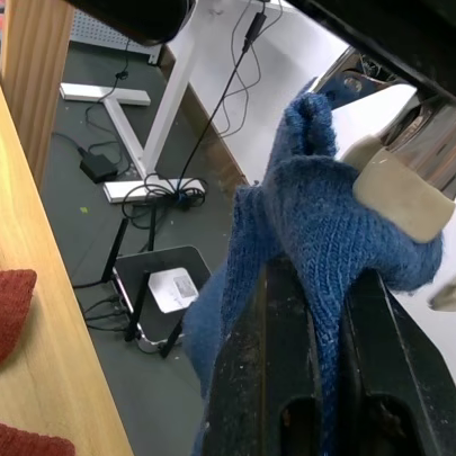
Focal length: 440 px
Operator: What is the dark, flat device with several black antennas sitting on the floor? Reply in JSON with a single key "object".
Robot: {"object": "wireless router"}
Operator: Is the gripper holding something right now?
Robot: Yes, it is.
Operator: What's the camera depth reading for the blue sock @ (301, 229)?
Robot: 80 mm.
Operator: distance camera the item @ (408, 187)
Robot: 85 mm.
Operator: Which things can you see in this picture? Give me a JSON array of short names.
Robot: ["blue knitted fabric item", "black gripper fingers", "red knitted fabric", "wooden tabletop", "router with antennas", "black cables", "power adapter", "white metal table leg", "grey floor", "white wall", "cream-coloured pad"]
